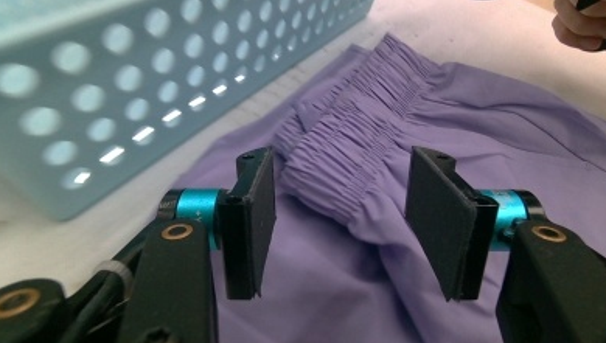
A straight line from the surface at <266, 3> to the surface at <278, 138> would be 0.063 m long.
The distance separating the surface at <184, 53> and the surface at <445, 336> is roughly 0.139 m.
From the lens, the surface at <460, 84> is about 0.195 m away.
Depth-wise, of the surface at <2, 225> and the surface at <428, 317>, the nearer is the surface at <428, 317>.
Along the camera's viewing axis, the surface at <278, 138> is 0.166 m out.
